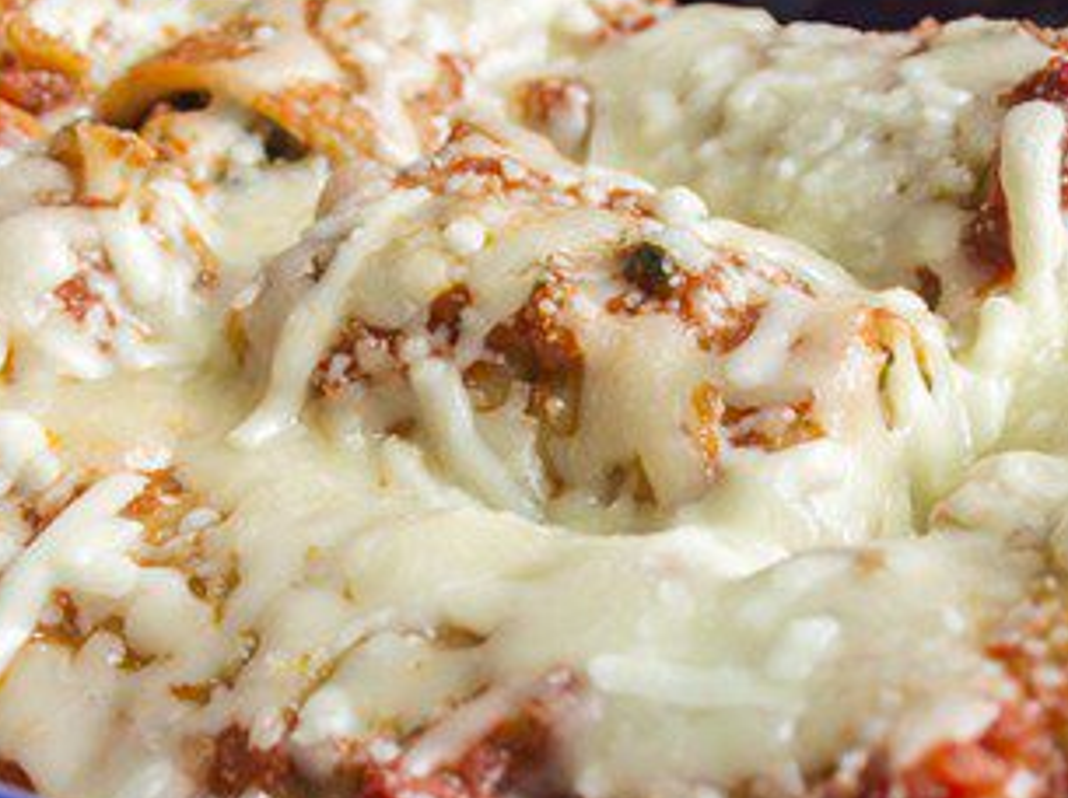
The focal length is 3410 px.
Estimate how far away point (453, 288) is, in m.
0.385
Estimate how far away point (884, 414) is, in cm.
37.8
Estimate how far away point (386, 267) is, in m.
0.388
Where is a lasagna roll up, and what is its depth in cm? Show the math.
Position in the image: (607, 355)
Opposite edges: (264, 278), (964, 432)
Span in pixels = √((964 − 264)² + (432 − 278)²) = 717 px
Physical span ≈ 8.0 cm
Distance from the camera = focal length × physical span ÷ span in pixels = 3410 × 8.0 ÷ 717 = 38.0 cm
